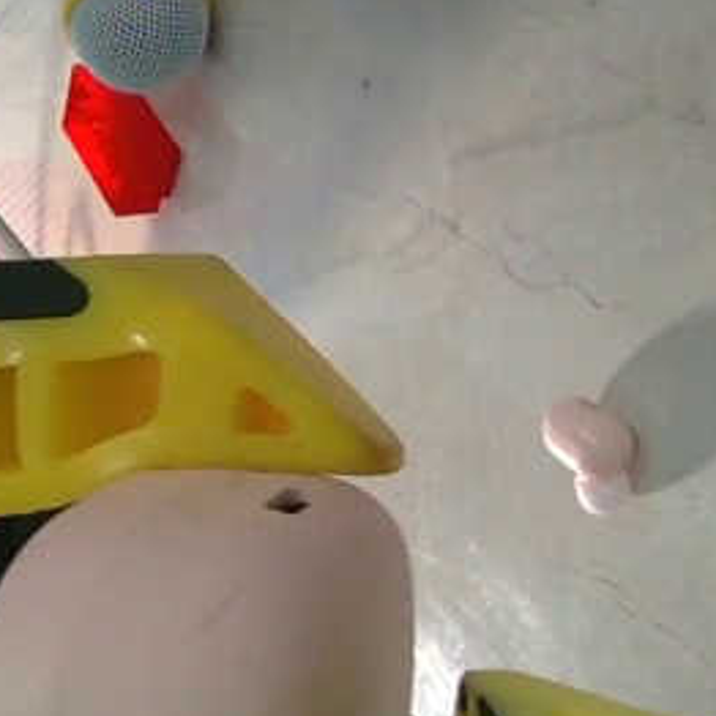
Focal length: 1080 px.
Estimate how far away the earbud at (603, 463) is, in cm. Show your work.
True size ~ 2.7 cm
Endpoints: (566, 401), (626, 502)
Size in pixels = sqrt((626 - 566)**2 + (502 - 401)**2) = 117 px
Depth = focal length * true size / size in pixels = 1080 * 2.7 / 117 = 24.9 cm
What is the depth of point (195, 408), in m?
0.10
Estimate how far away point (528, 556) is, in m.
0.28
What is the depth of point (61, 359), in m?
0.10
